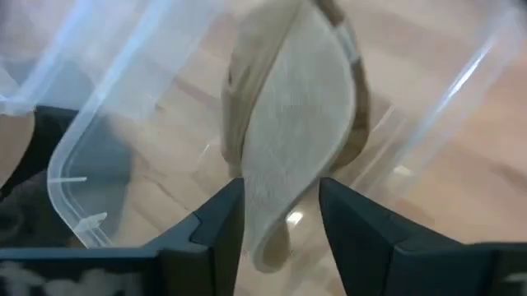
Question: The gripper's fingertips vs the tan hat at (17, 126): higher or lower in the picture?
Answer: The gripper's fingertips are lower in the picture.

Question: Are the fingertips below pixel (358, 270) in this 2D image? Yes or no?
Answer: No.

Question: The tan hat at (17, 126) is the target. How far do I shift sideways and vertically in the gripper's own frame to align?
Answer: Aligning the claw with the tan hat at (17, 126) in the tool frame takes 0.306 metres to the left and 0.031 metres down.

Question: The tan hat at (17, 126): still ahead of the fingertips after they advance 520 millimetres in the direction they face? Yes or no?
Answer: no

